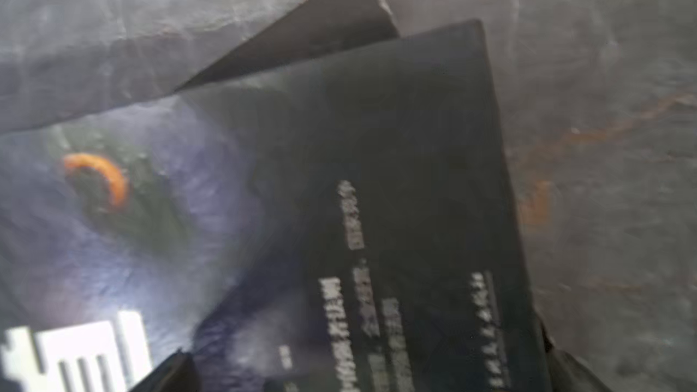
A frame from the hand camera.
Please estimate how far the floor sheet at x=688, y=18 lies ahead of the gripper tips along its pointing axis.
About 1.8in along the axis.
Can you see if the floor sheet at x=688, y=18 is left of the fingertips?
No.
